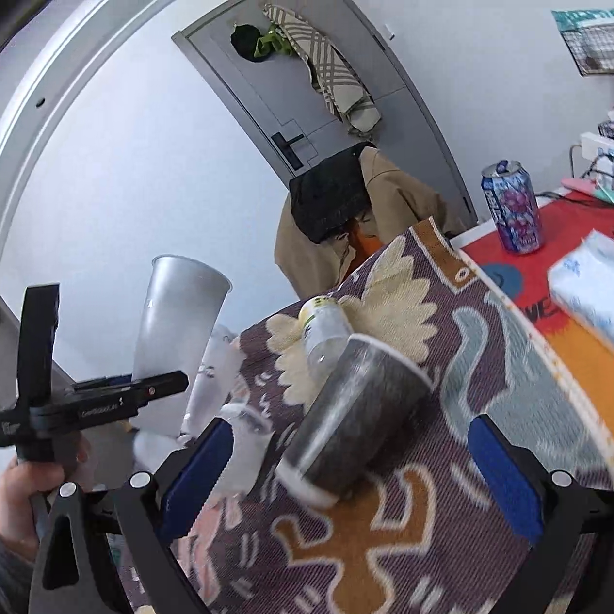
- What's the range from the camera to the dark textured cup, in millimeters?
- about 219 mm
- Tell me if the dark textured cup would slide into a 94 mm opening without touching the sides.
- yes
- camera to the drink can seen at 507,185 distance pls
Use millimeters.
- about 273 mm
